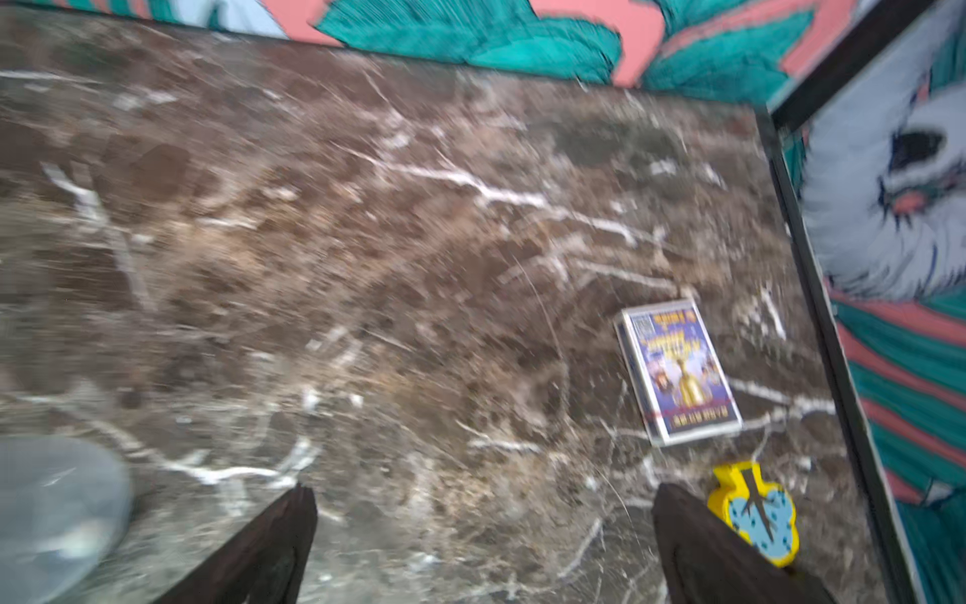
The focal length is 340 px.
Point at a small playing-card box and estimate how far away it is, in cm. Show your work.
Pixel: (679, 371)
Edge pixels: (633, 384), (718, 359)
Apparent size = sqrt((718 - 633)^2 + (384 - 359)^2) = 89 px
Actual size ≈ 6.5 cm
Depth = focal length * actual size / apparent size = 340 * 6.5 / 89 = 24.8 cm
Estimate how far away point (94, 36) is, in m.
0.322
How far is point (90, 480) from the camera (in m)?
0.204
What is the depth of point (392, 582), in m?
0.200
